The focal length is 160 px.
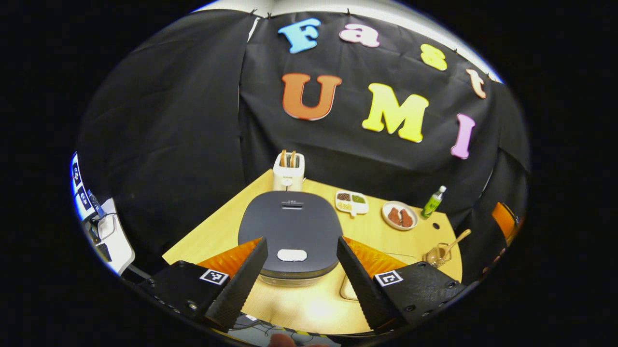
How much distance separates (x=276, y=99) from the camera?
2.350 ft

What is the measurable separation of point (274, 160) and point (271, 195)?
571 millimetres

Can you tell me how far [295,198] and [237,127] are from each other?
69.4 centimetres

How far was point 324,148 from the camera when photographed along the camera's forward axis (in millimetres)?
783

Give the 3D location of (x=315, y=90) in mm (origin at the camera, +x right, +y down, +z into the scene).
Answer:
(35, -480, 658)

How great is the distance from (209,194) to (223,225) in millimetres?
540

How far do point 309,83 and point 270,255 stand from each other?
80.0 centimetres

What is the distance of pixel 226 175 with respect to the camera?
874 mm

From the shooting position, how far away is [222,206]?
0.51m

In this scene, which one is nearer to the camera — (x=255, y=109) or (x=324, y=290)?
(x=324, y=290)

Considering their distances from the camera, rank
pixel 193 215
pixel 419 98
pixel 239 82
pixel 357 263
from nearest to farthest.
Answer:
pixel 357 263, pixel 419 98, pixel 239 82, pixel 193 215

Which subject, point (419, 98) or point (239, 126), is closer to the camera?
point (419, 98)

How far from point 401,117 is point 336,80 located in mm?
385

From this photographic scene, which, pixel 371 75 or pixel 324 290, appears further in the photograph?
pixel 371 75

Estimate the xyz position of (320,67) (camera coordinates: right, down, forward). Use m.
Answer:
(0.059, -0.618, 0.587)

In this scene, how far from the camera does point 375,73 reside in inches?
21.30

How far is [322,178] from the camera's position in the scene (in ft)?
2.83

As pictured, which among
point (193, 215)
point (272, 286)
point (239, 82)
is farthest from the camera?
point (193, 215)

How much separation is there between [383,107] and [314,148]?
1.426 feet

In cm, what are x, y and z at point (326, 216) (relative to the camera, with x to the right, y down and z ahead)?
(3.8, 9.8, 31.6)

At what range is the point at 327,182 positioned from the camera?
86.5 cm

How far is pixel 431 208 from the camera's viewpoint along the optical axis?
0.52 meters

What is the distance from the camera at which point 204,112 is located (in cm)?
60.8
